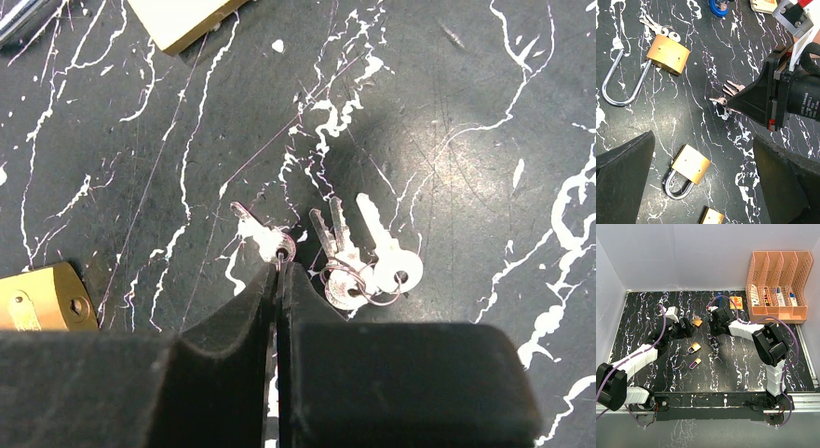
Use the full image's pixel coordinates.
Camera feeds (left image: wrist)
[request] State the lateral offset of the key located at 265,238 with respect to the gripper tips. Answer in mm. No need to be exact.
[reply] left: 6
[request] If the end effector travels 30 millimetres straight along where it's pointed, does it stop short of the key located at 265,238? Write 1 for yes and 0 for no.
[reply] 0
